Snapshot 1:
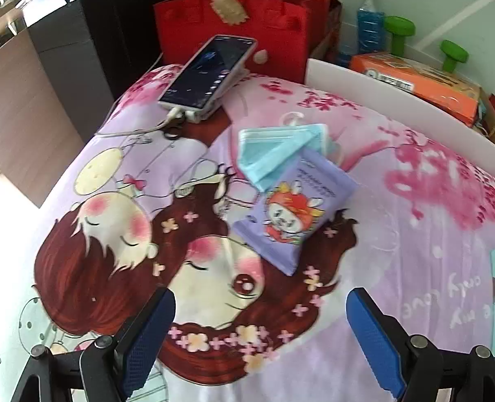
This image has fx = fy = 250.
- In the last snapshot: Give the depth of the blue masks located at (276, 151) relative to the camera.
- 9.2 inches.
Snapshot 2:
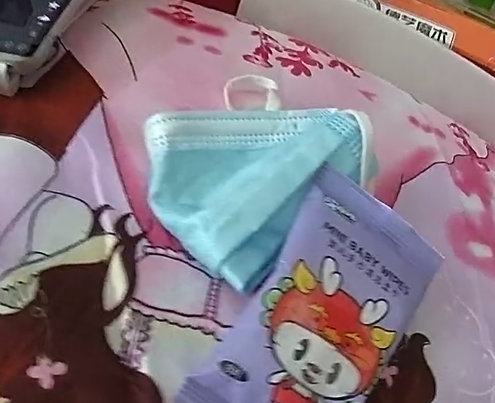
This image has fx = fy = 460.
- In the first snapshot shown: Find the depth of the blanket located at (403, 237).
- 8.5 inches.
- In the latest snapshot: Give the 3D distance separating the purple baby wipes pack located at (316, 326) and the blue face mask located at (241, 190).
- 2.1 inches.
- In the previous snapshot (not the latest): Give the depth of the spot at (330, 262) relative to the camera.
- 8.0 inches.
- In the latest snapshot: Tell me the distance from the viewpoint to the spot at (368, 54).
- 13.4 inches.
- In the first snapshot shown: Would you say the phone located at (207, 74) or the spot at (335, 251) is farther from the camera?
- The phone located at (207, 74).
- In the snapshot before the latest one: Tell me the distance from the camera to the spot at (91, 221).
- 8.4 inches.
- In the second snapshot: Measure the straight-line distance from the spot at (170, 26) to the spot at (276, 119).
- 4.9 inches.
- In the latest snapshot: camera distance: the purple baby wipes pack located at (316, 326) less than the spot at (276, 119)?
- Yes.
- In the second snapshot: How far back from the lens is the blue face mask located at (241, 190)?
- 6.5 inches.
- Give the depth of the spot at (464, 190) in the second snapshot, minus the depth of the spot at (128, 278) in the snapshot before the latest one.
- 2.9 inches.
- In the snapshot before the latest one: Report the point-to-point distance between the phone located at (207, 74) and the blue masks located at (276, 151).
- 6.7 inches.
